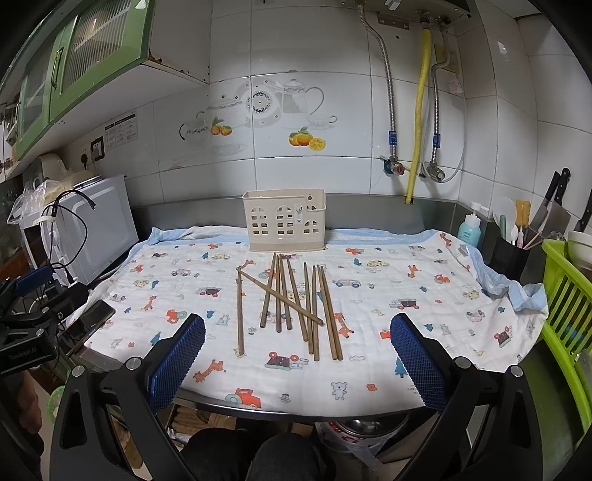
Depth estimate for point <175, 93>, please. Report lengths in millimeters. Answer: The distance from the camera to point <175, 93> is 489 mm.
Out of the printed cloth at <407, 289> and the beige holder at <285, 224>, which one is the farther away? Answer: Ranking the printed cloth at <407, 289> and the beige holder at <285, 224> by depth, the farther comes out as the beige holder.
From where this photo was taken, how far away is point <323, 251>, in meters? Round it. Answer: Point <323, 251> sits 0.56 m from the camera.
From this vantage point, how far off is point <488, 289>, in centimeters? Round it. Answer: The distance between the lens and point <488, 289> is 36 cm.
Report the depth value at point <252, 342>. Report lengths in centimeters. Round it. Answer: Point <252, 342> is at a depth of 32 cm.
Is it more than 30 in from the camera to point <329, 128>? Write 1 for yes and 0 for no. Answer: 0
